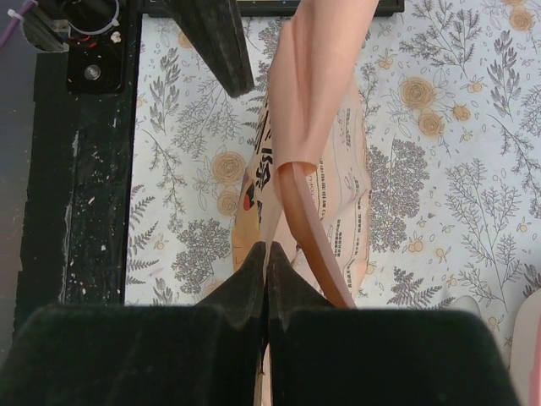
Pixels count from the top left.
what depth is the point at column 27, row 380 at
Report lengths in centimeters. 3.0 cm
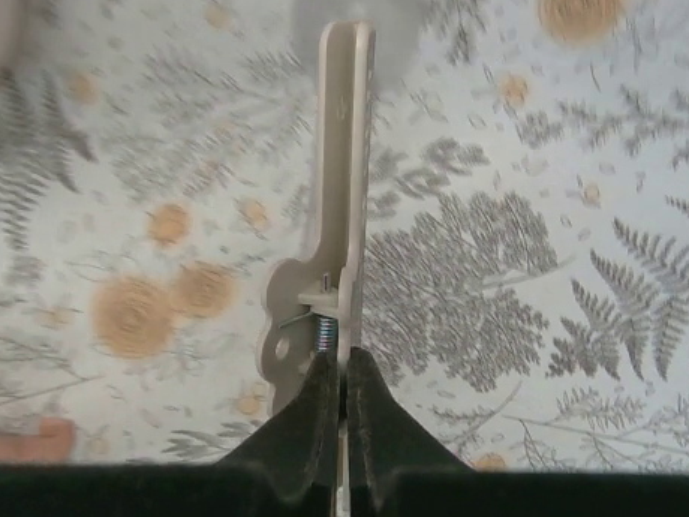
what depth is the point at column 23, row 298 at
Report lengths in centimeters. 31.9 cm
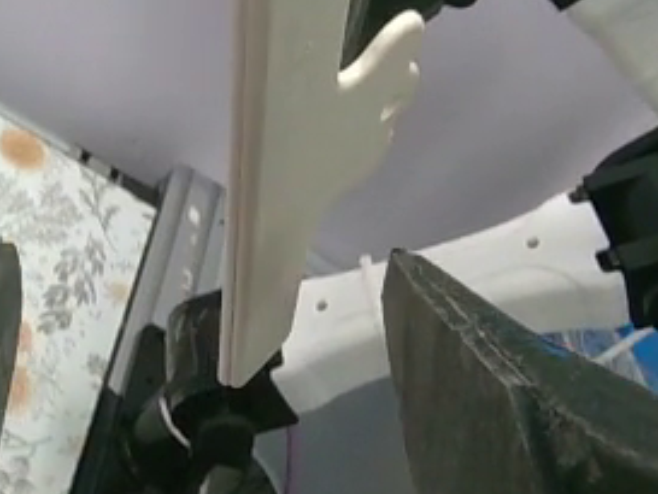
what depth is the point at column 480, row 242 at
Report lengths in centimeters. 47.4 cm
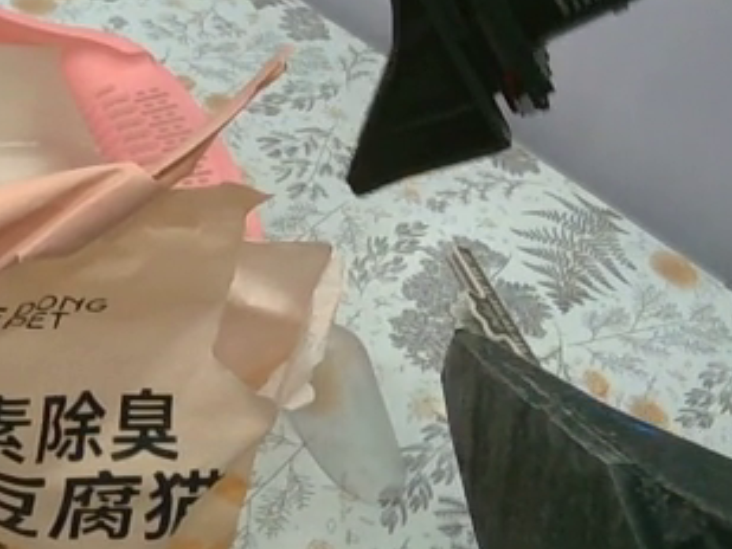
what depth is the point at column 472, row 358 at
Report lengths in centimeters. 14.4 cm
